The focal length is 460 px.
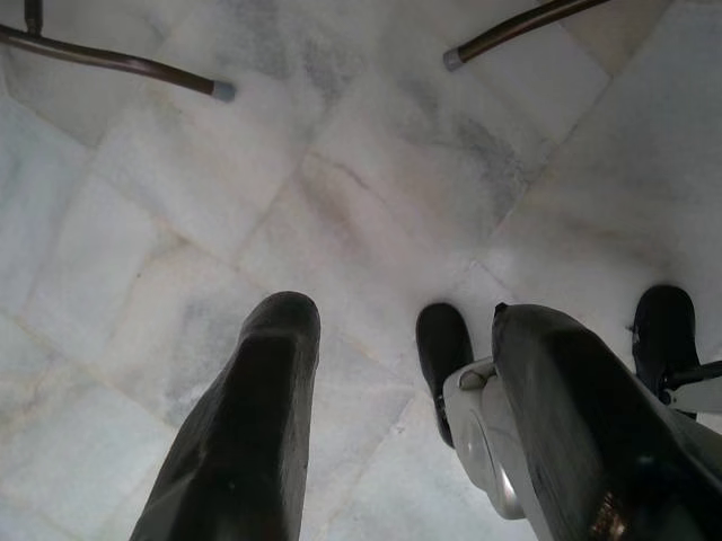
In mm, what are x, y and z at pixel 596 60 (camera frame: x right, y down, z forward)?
(315, -291, 638)

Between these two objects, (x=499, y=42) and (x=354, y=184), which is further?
(x=354, y=184)

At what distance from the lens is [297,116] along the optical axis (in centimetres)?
67.5

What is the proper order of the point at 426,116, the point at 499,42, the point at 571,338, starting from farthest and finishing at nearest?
1. the point at 426,116
2. the point at 499,42
3. the point at 571,338

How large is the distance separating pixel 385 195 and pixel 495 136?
0.573 ft

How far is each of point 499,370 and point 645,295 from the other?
63.2cm

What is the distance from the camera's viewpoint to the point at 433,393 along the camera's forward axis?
592mm

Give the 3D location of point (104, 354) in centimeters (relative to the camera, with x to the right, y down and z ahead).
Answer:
(-40.4, 12.9, 70.6)

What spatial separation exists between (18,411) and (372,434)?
1.833 feet

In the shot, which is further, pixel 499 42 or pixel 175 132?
pixel 175 132

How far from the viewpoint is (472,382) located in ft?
1.145

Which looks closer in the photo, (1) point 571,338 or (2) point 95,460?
(1) point 571,338

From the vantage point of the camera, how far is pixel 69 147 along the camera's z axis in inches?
28.00

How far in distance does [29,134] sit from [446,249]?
2.191 feet

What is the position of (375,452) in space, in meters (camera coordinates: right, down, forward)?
(0.011, 0.260, 0.660)

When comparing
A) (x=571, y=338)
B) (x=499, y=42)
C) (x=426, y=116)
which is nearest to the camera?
(x=571, y=338)

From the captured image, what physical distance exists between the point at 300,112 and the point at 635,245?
1.656 feet

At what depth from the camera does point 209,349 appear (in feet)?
2.255

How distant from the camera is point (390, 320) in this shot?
25.94 inches

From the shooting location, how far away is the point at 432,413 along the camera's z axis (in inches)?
25.65

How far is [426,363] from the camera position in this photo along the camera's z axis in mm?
605

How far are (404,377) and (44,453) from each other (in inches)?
22.65

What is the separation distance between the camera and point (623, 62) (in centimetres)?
63.5
